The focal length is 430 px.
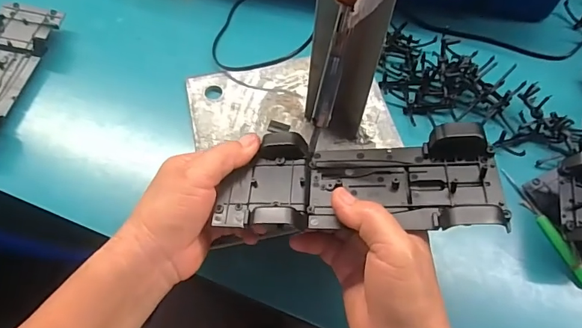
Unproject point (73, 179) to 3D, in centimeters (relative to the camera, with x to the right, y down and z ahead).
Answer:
(-20.2, 1.4, 39.4)

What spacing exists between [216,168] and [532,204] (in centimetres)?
28.1

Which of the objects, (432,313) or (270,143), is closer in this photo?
(432,313)

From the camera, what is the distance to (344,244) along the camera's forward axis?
33.1cm

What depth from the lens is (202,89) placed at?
453 mm

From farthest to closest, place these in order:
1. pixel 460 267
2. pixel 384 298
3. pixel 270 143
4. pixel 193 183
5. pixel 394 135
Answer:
1. pixel 394 135
2. pixel 460 267
3. pixel 270 143
4. pixel 193 183
5. pixel 384 298

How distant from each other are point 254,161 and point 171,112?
159mm

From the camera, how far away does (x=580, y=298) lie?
355mm

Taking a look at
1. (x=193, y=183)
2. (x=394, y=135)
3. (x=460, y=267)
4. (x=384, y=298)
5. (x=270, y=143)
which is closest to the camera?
(x=384, y=298)

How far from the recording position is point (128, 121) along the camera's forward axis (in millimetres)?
439

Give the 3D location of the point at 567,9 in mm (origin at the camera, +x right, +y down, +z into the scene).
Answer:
(317, -177, 509)

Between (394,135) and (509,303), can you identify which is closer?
(509,303)

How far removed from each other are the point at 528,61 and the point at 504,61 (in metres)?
0.034

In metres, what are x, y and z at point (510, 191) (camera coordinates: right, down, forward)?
(0.200, 0.025, 0.401)

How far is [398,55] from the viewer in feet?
1.566

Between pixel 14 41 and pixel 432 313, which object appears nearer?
pixel 432 313

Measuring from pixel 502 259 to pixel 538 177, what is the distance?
0.090 metres

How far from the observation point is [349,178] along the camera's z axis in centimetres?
31.6

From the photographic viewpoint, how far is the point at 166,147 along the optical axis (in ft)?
1.367

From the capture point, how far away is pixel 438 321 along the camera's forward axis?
266 millimetres

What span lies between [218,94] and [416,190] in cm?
23.7

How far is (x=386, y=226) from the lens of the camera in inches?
10.63
